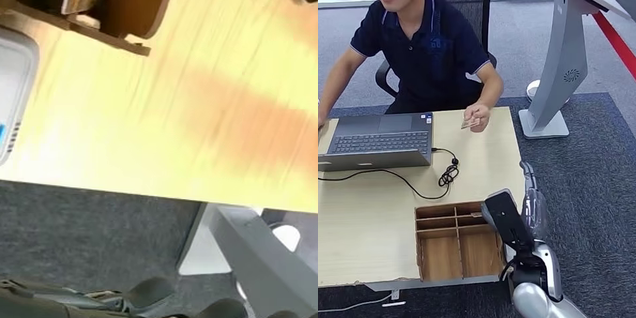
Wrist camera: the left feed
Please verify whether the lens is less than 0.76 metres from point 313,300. No
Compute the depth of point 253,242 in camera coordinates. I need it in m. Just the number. 1.55
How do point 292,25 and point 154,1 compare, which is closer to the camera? point 154,1
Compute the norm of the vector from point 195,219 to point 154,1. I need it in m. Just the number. 1.51
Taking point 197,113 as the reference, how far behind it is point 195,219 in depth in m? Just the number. 1.25
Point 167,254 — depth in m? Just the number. 1.69
